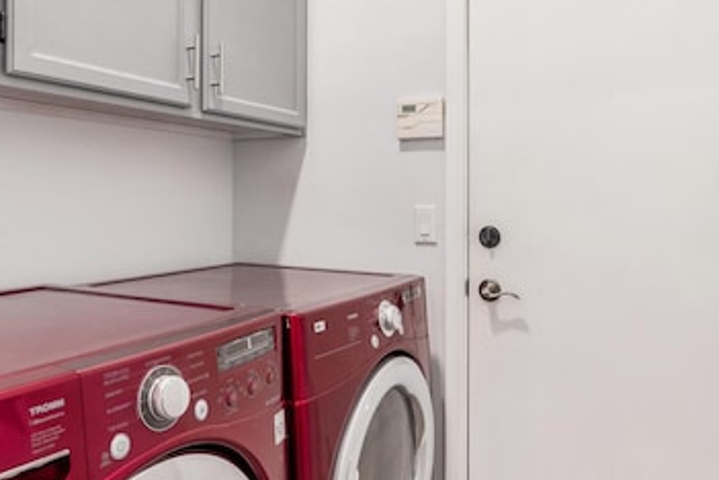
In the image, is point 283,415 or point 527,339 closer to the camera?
point 283,415

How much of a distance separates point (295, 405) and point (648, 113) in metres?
1.19

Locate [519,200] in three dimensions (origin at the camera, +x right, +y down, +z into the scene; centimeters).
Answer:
(47, -12, 188)

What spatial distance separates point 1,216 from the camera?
1.55m

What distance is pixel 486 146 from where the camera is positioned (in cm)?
192

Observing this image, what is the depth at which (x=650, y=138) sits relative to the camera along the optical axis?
67.1 inches

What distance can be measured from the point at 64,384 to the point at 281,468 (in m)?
0.52

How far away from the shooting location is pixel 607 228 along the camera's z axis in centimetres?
178

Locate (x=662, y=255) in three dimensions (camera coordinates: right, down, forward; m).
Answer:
(0.80, 0.04, 1.72)

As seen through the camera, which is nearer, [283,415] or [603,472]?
[283,415]

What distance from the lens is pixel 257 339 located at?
1.21 metres

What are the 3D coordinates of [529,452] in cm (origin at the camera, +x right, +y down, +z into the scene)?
(49, 61, 192)

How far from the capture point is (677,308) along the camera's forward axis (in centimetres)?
171

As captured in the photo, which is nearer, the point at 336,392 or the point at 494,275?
the point at 336,392

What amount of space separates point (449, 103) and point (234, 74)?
0.65 meters

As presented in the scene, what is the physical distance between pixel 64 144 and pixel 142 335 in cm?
87

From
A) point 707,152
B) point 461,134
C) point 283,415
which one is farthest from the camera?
point 461,134

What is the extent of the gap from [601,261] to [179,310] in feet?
3.76

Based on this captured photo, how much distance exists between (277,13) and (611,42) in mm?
992

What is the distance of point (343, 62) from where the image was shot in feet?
6.94

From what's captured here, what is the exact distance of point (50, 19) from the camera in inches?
49.7

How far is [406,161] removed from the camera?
2.04 metres

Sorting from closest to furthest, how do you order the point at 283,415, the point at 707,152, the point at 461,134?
1. the point at 283,415
2. the point at 707,152
3. the point at 461,134
